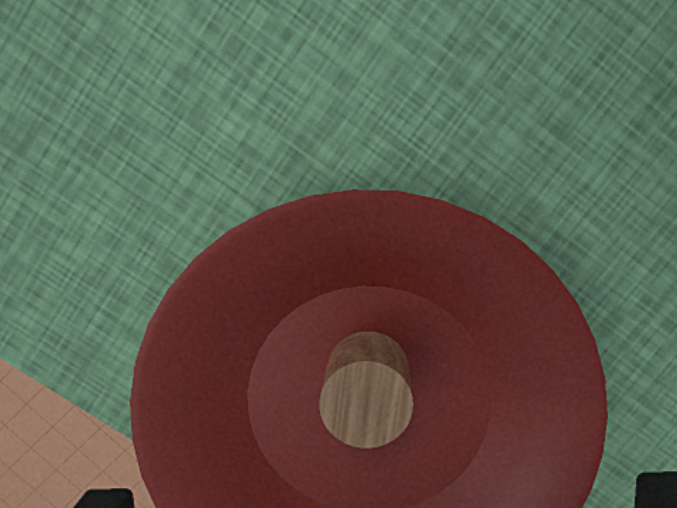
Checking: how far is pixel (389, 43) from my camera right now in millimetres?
About 168 millimetres
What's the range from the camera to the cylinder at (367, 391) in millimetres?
About 160 millimetres
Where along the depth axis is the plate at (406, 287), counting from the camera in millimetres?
About 178 millimetres
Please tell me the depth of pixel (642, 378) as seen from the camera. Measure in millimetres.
About 183 millimetres
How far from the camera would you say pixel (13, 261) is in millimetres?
About 190 millimetres
